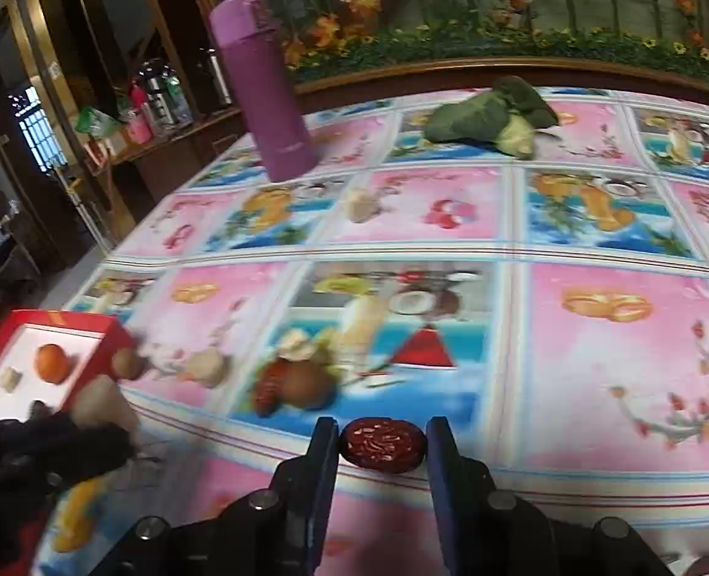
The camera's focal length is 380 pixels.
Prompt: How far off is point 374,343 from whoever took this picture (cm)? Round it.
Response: 20 centimeters

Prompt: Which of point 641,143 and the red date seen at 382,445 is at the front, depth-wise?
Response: the red date seen at 382,445

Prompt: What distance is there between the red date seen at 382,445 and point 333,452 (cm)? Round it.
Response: 2 centimeters

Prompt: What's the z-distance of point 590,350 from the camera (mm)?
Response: 155 millimeters

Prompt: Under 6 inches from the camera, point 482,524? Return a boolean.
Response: true

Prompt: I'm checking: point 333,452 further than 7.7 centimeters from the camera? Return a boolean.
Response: true

